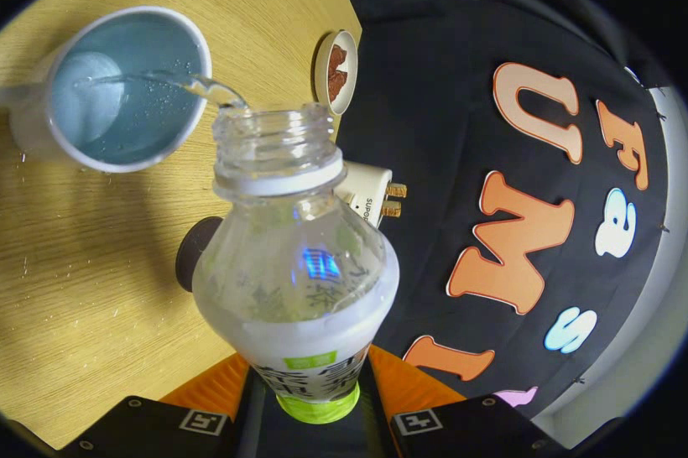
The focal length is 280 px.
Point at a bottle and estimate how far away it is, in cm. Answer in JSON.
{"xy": [297, 273], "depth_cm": 7.0}
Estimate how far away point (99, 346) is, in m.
0.20
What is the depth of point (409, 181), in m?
0.62
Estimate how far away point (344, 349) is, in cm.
7.5
